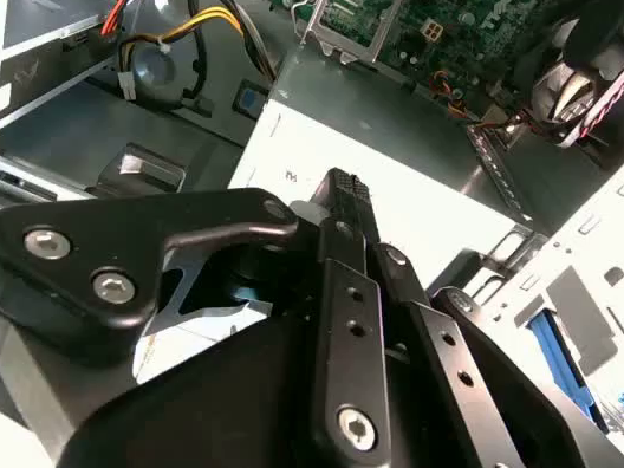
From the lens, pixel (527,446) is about 0.094 m away.
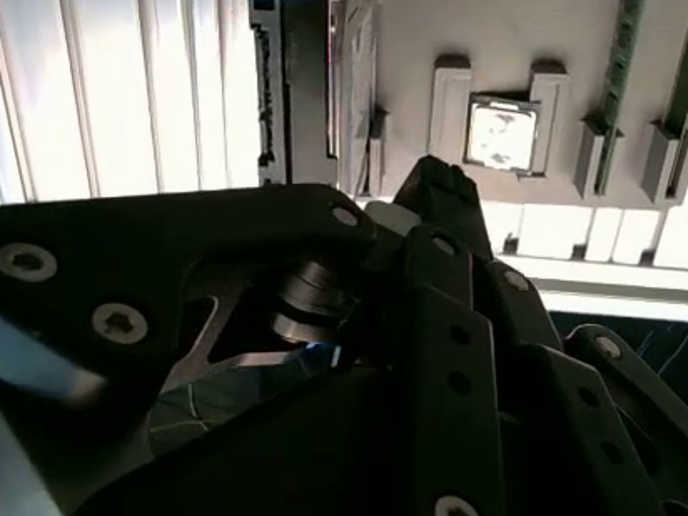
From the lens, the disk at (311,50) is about 0.179 m away.
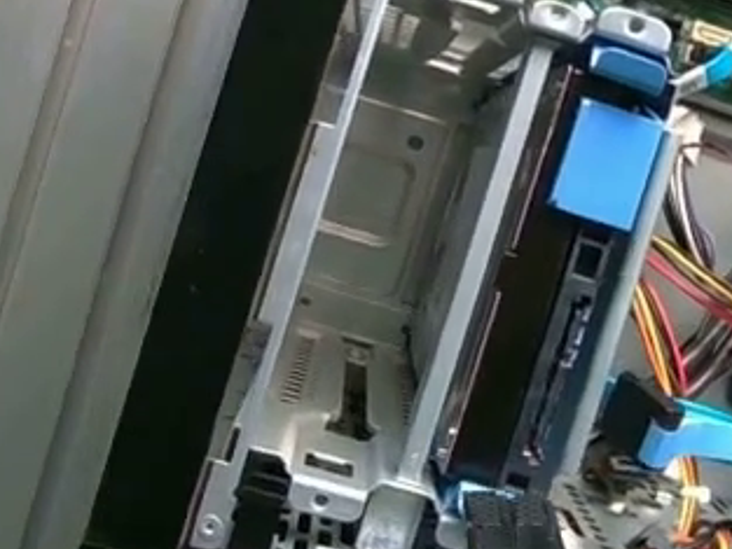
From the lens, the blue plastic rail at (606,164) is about 0.206 m away.
